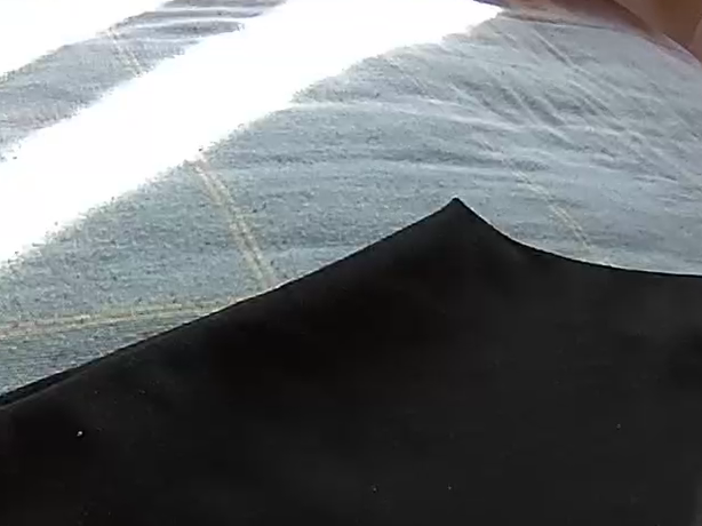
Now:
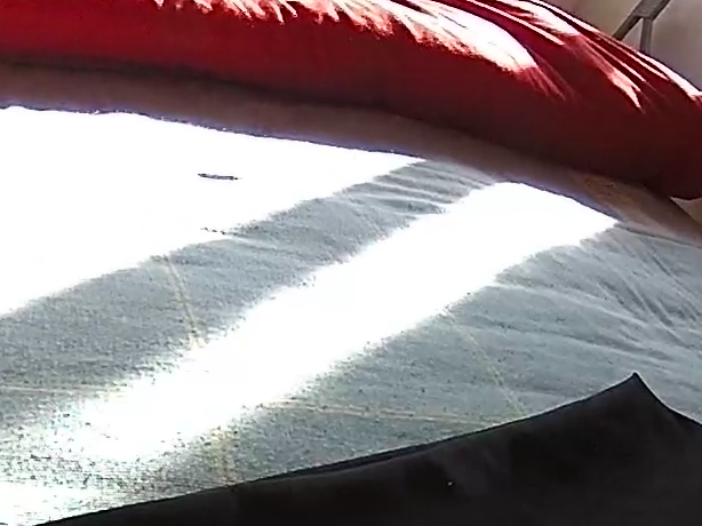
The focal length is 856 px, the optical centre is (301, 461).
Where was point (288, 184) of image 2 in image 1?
[39, 36]
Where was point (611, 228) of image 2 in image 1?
[492, 18]
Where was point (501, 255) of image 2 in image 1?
[310, 70]
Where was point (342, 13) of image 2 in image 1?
out of view
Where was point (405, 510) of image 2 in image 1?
[1, 487]
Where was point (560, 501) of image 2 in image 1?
[284, 422]
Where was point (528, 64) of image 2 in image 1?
out of view
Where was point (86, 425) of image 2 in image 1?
out of view
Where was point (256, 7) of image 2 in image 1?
out of view
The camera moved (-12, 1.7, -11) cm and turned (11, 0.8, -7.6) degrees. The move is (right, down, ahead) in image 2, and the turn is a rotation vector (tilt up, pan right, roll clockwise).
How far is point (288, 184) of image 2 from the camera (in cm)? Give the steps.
Same point in image 1: (39, 36)
Lens distortion: too large to triangulate
Depth by eye ≈ 57.3 cm
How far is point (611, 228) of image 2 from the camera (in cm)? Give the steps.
Same point in image 1: (492, 18)
Lens distortion: too large to triangulate
Depth by eye ≈ 76.4 cm
